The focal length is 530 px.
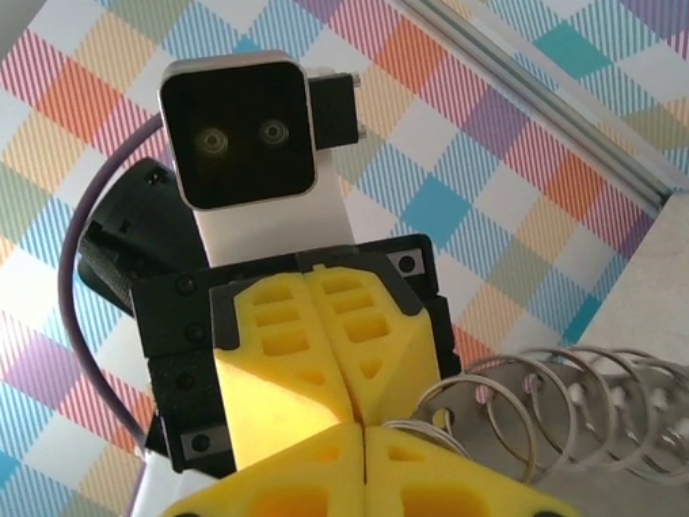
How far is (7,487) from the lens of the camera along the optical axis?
2.557ft

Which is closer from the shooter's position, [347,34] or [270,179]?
[270,179]

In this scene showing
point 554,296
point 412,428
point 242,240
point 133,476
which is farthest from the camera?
point 554,296

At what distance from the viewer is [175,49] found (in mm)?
774

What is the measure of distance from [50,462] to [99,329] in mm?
208

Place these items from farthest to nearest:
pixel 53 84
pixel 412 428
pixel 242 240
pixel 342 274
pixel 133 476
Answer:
pixel 133 476 → pixel 53 84 → pixel 242 240 → pixel 342 274 → pixel 412 428

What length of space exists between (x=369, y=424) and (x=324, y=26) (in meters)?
0.804

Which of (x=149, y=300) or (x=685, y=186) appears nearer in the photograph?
(x=149, y=300)

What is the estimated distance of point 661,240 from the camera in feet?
2.619

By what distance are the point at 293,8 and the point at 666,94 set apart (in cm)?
53.3

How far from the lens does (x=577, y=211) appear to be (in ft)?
2.908

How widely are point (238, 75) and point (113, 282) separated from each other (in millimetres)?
136

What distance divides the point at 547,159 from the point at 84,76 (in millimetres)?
720

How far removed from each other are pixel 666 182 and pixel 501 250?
0.975ft

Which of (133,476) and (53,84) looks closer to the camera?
(53,84)

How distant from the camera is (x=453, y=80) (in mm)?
837

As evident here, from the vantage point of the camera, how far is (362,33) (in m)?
0.812

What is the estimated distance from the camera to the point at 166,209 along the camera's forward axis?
9.42 inches

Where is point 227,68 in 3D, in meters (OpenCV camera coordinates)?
(-0.033, -0.053, 0.149)

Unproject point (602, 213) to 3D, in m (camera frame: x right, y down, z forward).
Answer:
(0.441, -0.076, 0.895)

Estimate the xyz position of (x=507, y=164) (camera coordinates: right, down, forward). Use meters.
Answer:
(0.266, -0.152, 0.861)

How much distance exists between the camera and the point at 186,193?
162 millimetres

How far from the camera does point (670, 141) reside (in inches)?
29.76
